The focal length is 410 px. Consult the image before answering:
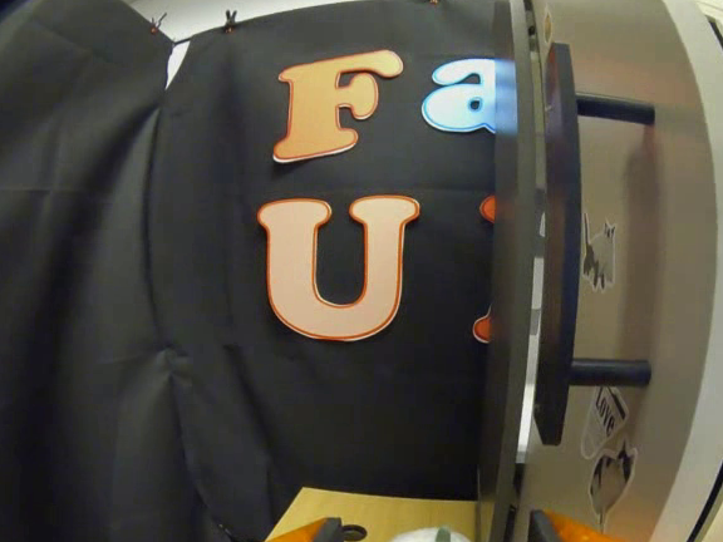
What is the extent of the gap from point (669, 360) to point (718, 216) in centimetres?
4.9

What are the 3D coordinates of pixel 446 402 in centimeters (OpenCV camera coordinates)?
(16.4, 29.2, 73.5)

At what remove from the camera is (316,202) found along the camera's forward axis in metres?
0.792

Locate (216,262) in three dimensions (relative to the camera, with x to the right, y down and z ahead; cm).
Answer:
(-31.6, -3.0, 83.9)

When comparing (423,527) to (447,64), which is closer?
(423,527)

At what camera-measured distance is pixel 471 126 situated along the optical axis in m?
0.746

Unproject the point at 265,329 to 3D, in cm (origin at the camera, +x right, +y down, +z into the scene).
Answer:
(-20.2, 13.1, 81.2)

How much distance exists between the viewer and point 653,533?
66 mm

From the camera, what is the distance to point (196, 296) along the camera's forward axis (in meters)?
0.808

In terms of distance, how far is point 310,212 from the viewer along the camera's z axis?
2.599ft

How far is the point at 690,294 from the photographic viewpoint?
0.255ft

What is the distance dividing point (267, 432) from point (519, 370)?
2.227 ft

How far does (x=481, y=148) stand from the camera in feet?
2.431

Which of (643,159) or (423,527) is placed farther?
(423,527)

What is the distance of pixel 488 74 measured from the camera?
767 millimetres

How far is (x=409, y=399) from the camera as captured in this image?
29.50 inches

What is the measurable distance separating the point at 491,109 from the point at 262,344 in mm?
723

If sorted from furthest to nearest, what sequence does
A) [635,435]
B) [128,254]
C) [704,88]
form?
[128,254], [635,435], [704,88]

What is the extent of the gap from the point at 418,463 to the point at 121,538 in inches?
26.86

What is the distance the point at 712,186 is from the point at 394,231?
69.5cm

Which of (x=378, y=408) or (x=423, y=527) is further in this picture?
(x=378, y=408)

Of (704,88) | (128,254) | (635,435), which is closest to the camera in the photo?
(704,88)

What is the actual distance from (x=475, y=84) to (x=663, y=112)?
0.803m
